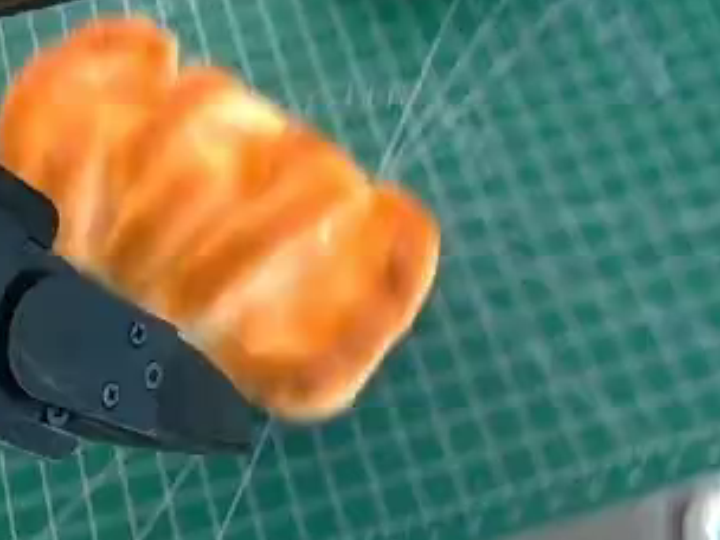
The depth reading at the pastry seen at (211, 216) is 17.8 centimetres.
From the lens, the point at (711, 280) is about 24.5 centimetres away.
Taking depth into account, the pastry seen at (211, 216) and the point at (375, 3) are 11.8 centimetres apart.
